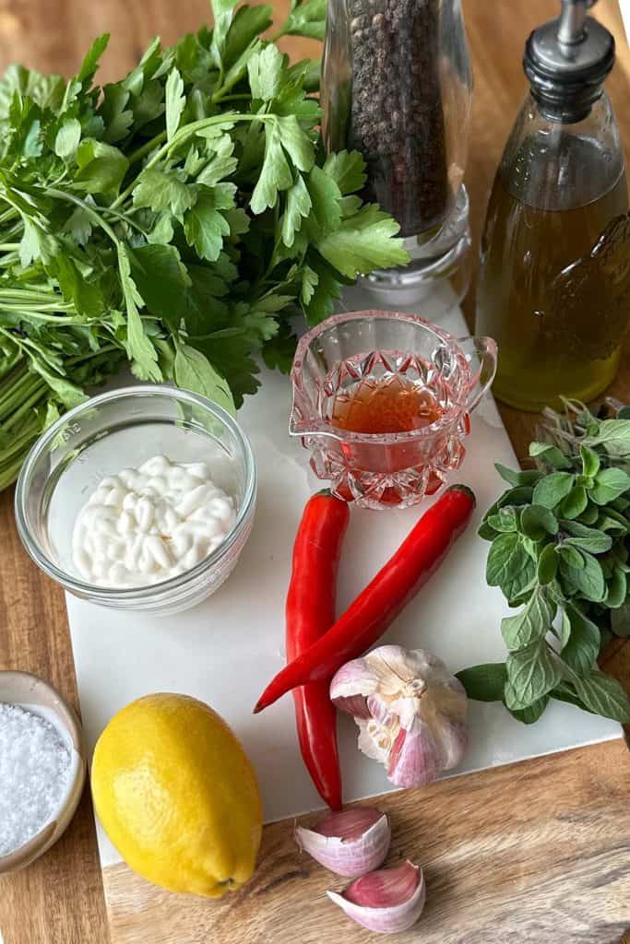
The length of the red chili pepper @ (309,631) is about 132 mm.
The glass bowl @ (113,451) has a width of 102 mm.
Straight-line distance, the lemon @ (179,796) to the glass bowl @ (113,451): 195 mm.
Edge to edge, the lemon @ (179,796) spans 59 mm.
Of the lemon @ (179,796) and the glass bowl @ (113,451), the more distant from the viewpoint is the glass bowl.
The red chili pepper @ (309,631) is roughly 18 mm across.
